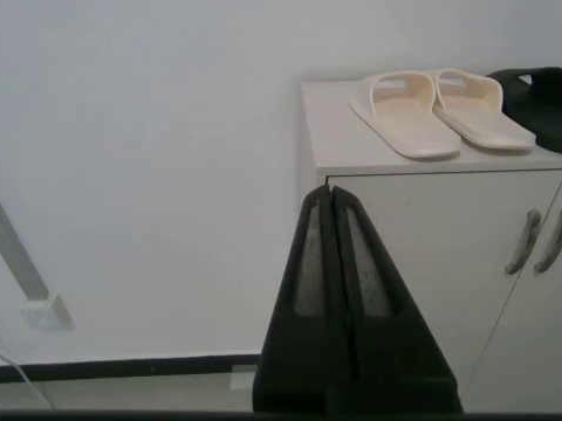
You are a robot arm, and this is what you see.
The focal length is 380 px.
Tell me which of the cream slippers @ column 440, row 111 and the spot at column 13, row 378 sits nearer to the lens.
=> cream slippers @ column 440, row 111
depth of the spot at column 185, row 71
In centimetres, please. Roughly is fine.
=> 55
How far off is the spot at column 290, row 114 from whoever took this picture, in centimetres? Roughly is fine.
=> 58
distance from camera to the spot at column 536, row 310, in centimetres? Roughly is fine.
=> 46
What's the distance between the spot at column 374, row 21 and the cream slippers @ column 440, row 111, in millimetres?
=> 200
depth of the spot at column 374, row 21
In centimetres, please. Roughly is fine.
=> 52
